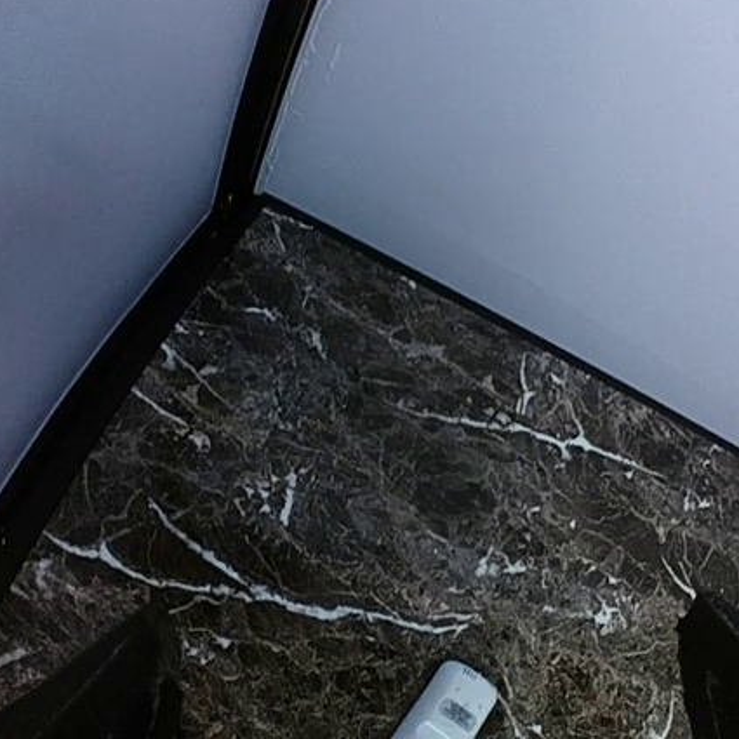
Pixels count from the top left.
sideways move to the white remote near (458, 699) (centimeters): right 2.1
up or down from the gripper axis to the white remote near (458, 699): down
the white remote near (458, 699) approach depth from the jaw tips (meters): 0.135
